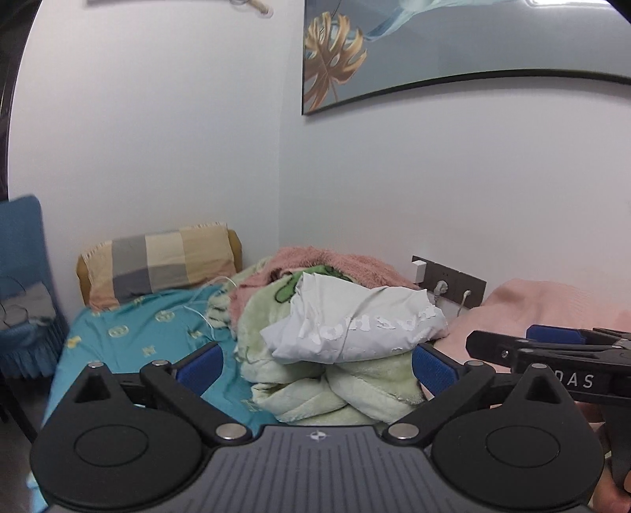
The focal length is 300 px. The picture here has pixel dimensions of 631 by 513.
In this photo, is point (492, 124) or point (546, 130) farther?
point (492, 124)

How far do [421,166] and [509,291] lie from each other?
458mm

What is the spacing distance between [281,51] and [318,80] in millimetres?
546

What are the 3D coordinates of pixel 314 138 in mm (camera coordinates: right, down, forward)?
(-17, -604, 1200)

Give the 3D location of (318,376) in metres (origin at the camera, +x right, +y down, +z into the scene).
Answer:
(0.001, 0.185, 0.519)

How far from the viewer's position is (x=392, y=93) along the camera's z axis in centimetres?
78.8

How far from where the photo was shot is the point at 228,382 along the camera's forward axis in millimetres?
696

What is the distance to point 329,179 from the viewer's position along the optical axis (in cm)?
116.1

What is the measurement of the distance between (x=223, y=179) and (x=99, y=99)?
2.759 feet

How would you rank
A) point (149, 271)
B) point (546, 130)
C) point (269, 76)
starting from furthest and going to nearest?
point (269, 76), point (149, 271), point (546, 130)

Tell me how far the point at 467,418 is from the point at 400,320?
392 mm

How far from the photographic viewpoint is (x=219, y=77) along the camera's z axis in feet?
3.99

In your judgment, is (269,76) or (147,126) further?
(269,76)

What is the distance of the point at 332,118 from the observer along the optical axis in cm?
106.7

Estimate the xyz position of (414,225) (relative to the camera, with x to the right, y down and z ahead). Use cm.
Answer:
(28.7, -15.0, 83.8)

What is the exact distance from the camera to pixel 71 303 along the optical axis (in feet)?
3.75

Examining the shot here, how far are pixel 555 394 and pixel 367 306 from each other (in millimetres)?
423

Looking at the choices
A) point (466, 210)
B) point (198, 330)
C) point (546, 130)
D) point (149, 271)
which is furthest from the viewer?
point (149, 271)

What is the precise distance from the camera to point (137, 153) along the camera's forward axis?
115.0 centimetres

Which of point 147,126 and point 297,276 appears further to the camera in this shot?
point 147,126

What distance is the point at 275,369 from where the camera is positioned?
532 millimetres

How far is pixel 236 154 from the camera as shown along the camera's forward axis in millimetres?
1406

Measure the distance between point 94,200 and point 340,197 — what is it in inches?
46.68
